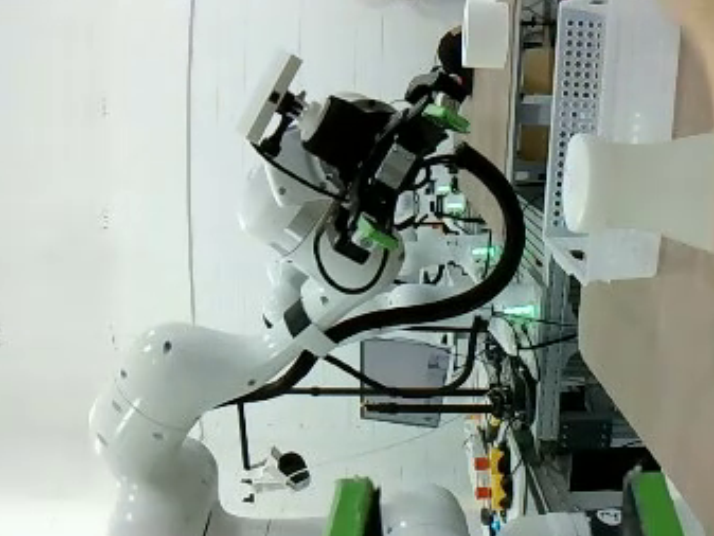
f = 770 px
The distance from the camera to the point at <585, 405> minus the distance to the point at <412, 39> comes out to -1.93 m.
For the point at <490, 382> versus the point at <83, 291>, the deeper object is the point at <83, 291>.
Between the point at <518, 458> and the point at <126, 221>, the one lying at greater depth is the point at <126, 221>.
